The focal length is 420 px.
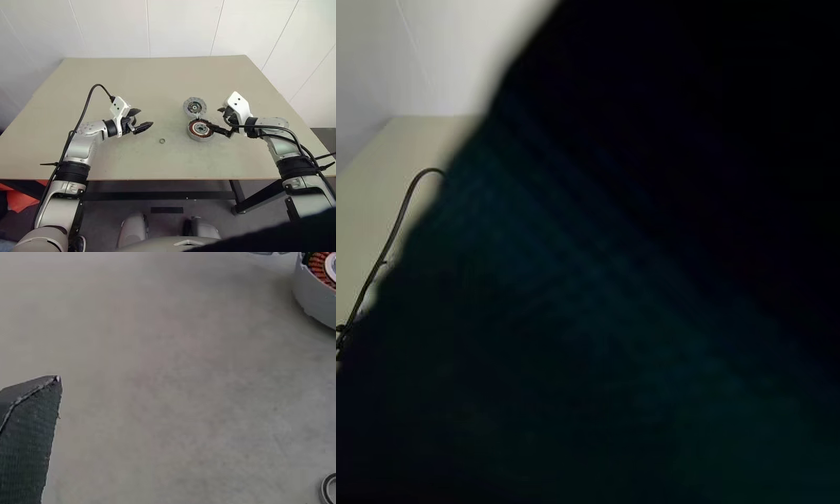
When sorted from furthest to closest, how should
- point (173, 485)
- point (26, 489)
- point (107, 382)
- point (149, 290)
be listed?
1. point (149, 290)
2. point (107, 382)
3. point (173, 485)
4. point (26, 489)

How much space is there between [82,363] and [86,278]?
7.7 centimetres

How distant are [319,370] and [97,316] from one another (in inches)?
4.89

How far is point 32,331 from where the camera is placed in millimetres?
229

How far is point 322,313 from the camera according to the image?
0.228 meters

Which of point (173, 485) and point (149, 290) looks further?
point (149, 290)

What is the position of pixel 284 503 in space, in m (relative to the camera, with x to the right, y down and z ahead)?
(0.045, 0.048, 0.164)

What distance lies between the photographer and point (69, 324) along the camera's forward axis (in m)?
0.232

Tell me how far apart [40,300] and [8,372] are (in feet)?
0.195

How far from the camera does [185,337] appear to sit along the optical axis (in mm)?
227

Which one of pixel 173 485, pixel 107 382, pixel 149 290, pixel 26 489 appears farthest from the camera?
pixel 149 290

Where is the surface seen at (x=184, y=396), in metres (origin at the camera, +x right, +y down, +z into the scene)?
(0.008, 0.009, 0.199)

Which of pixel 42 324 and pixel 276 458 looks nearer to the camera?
pixel 276 458

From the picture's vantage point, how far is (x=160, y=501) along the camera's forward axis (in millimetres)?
164

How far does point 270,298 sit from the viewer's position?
0.831 feet

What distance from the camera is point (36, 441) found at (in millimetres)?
86

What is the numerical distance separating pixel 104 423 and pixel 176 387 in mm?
39

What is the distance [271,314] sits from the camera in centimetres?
24.3

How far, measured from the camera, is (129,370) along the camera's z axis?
21.0cm

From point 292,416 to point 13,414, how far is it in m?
0.146

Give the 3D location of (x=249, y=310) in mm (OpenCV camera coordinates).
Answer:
(48, -40, 245)

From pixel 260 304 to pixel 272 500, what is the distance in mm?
125
